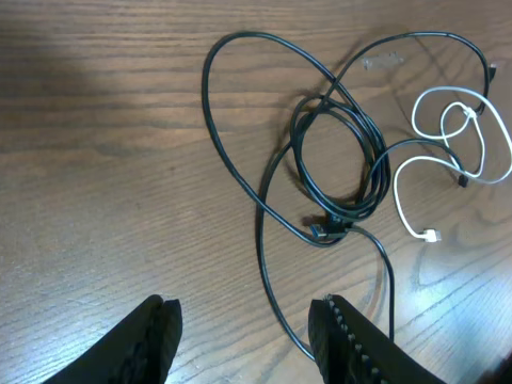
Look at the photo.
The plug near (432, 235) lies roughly 0.398m from the fingertips.
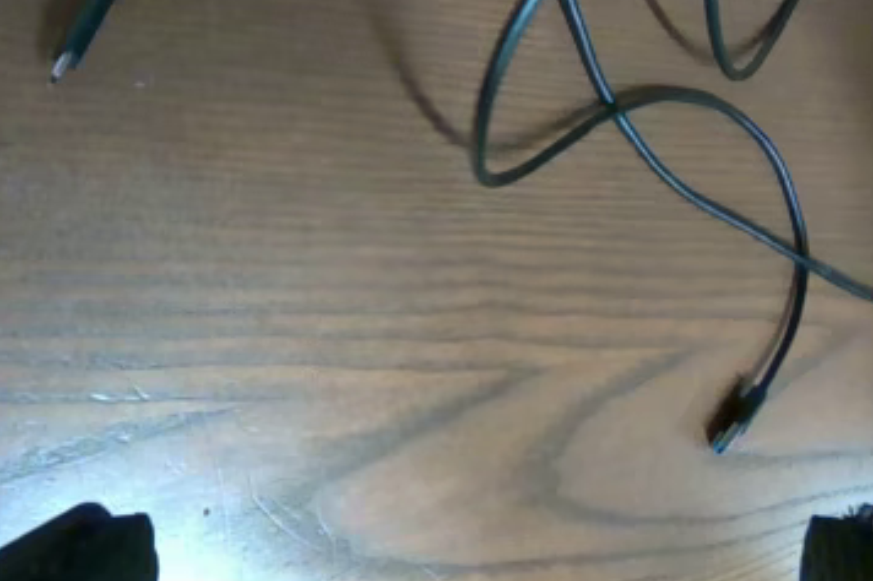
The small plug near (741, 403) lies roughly 0.292m from the fingertips.
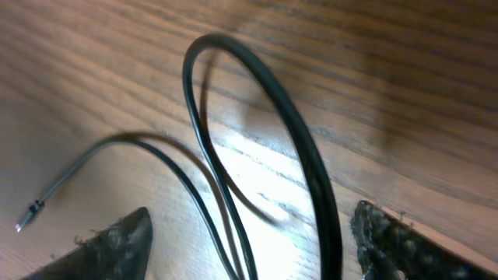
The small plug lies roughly 0.226m from the fingertips.
